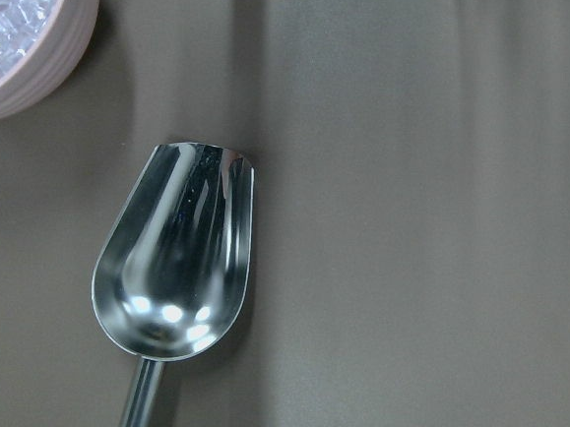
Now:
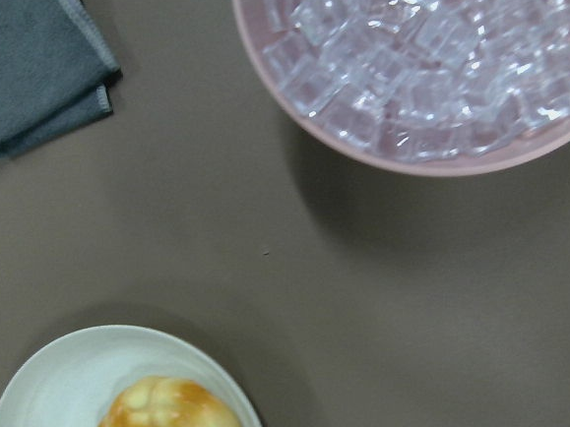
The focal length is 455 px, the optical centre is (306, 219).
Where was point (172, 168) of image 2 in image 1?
out of view
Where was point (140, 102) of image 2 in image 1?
out of view
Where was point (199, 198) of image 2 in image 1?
out of view
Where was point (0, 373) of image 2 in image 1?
out of view
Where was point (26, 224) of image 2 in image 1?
out of view
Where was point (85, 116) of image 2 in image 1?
out of view
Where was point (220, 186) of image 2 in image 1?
out of view
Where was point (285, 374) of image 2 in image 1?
out of view
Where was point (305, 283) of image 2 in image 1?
out of view
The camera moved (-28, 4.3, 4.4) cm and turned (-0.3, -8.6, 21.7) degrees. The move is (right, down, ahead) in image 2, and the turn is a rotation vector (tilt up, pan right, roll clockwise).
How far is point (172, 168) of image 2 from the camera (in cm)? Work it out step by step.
In image 1: out of view, so can't triangulate
Estimated depth ≈ 34.6 cm
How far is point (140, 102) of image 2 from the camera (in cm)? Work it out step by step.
In image 1: out of view, so can't triangulate
Estimated depth ≈ 35.0 cm
